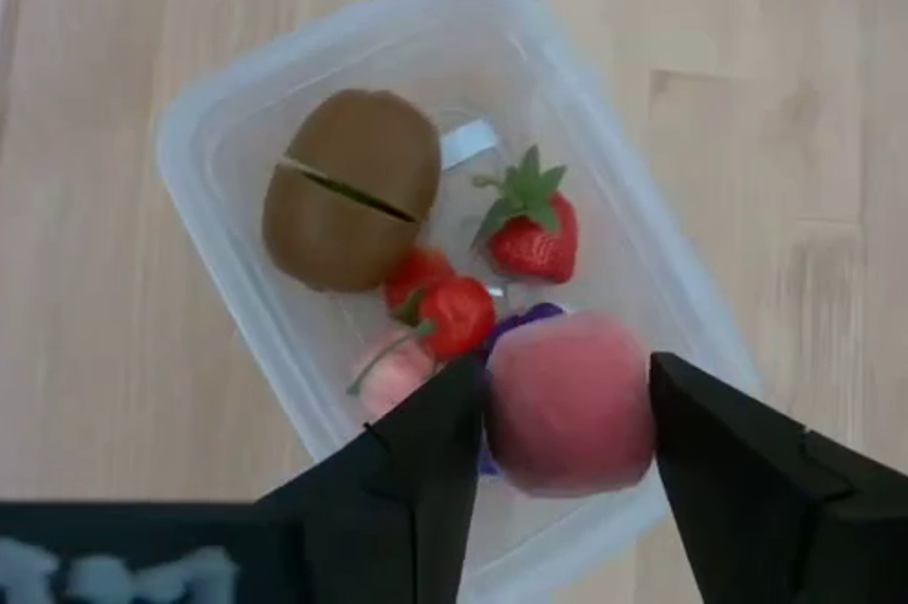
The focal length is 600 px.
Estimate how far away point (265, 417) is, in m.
0.208
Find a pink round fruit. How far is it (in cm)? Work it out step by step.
Location: (570, 401)
Edge pixels: (563, 315), (576, 496)
Size in pixels = sqrt((576 - 563)^2 + (496 - 315)^2) = 181 px
Real size ≈ 2.9 cm
Depth = focal length * real size / size in pixels = 600 * 2.9 / 181 = 9.6 cm
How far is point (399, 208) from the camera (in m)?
0.175
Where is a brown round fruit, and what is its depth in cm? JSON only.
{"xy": [351, 191], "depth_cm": 17.2}
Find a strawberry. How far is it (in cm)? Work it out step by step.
Location: (533, 243)
Edge pixels: (522, 161), (530, 274)
Size in pixels = sqrt((530 - 522)^2 + (274 - 161)^2) = 113 px
Real size ≈ 4.0 cm
Depth = focal length * real size / size in pixels = 600 * 4.0 / 113 = 21.2 cm
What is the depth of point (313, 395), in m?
0.166
